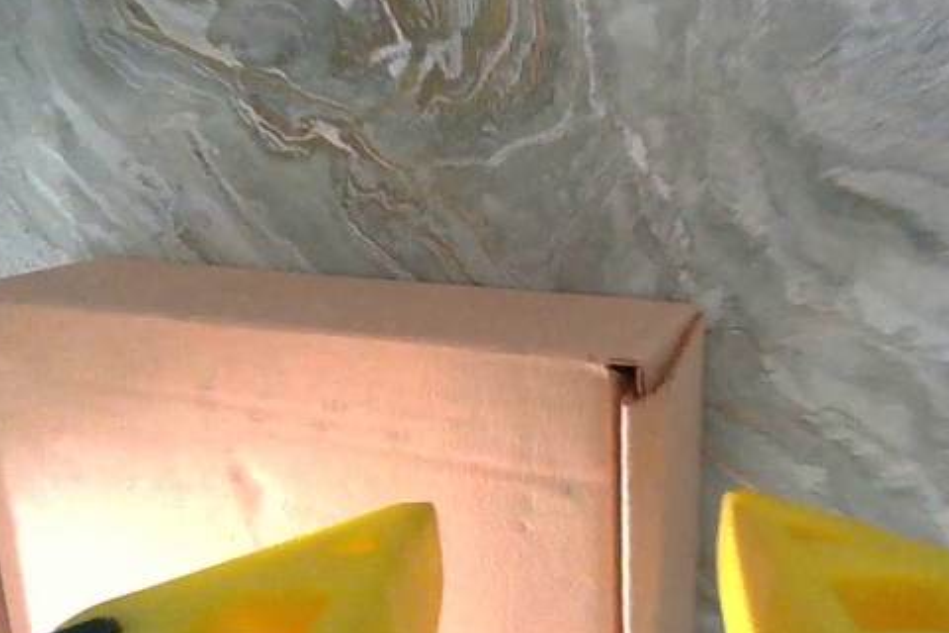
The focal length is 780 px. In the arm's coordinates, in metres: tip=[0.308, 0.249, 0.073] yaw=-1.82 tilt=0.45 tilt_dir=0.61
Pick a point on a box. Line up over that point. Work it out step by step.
Box: pixel (293, 400)
Spot straight below the gripper: (621, 474)
Error right in the image ≈ -0.056 m
Error up in the image ≈ 0.005 m
Image right, in the arm's axes = (cos(yaw), sin(yaw)) = (cos(-1.82), sin(-1.82)) = (-0.247, -0.969)
Image up, in the arm's axes = (-sin(yaw), cos(yaw)) = (0.969, -0.247)
Move = error right × image right + error up × image up = -0.056 × (-0.247, -0.969) + 0.005 × (0.969, -0.247) = (0.019, 0.053) m
Target = tip + move = (0.308, 0.249) + (0.019, 0.053) = (0.327, 0.302) m
Distance to move = √(0.019² + 0.053²) = 0.056 m
Lined up to begin with (within 0.02 m)? 0.056 ≥ 0.02, so no
